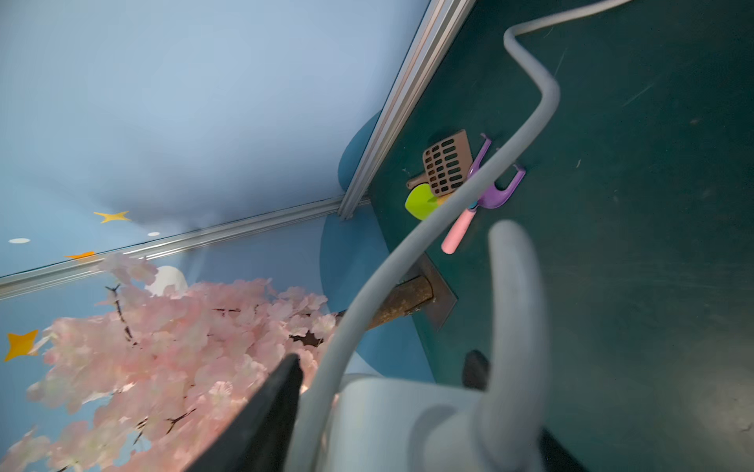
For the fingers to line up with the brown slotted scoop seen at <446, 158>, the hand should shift 0.106 m to the right.
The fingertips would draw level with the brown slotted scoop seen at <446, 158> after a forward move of 0.361 m.
